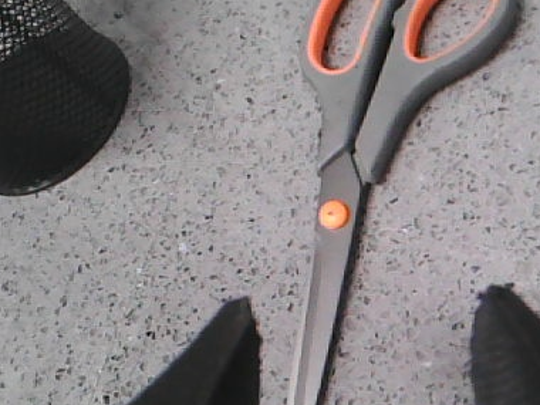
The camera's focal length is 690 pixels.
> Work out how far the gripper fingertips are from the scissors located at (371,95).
146 mm
